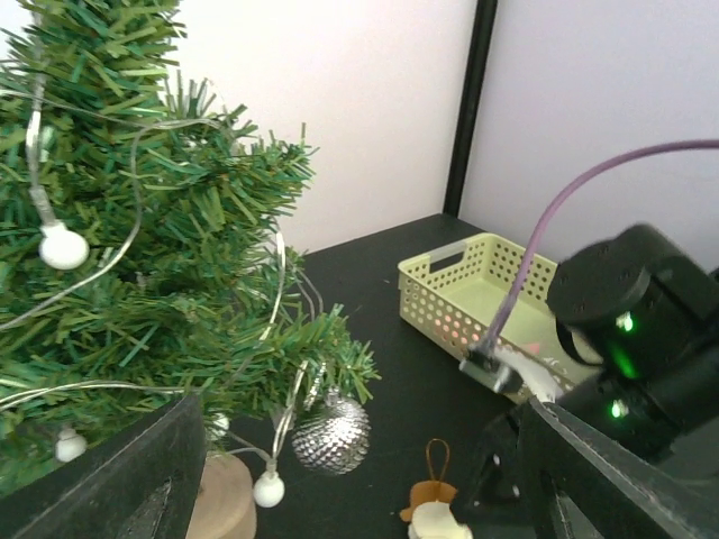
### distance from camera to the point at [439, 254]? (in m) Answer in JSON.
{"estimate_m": 0.654}

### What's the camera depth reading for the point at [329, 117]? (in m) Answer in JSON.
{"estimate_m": 0.731}

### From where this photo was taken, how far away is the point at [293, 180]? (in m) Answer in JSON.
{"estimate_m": 0.222}

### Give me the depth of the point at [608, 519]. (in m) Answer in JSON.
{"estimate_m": 0.063}

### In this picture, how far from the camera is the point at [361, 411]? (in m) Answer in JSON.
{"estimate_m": 0.266}

